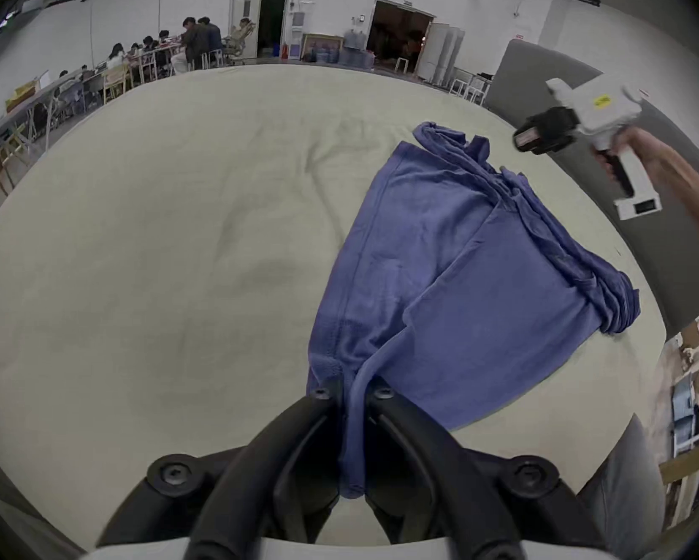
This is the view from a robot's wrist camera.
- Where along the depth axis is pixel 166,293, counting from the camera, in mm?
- ~144 mm.
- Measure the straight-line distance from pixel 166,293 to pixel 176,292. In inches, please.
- ~0.3 in.
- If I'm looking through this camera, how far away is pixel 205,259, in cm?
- ~16.5 cm.
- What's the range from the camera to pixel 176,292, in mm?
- ~146 mm.
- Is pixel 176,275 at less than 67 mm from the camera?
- No.
